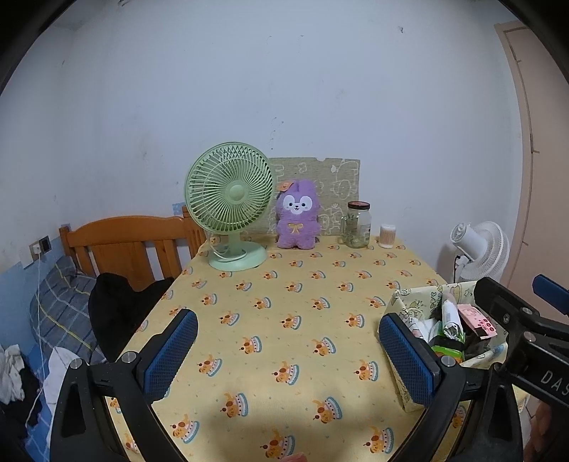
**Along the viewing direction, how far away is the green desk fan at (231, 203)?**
Roughly 18.3 in

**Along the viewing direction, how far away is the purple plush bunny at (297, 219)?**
Roughly 26.2 in

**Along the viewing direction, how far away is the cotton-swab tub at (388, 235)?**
Roughly 26.3 in

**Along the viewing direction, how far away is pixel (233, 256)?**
Roughly 23.7 in

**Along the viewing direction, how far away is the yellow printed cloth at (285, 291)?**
Roughly 18.9 in

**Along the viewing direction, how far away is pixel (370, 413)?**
Roughly 8.1 in

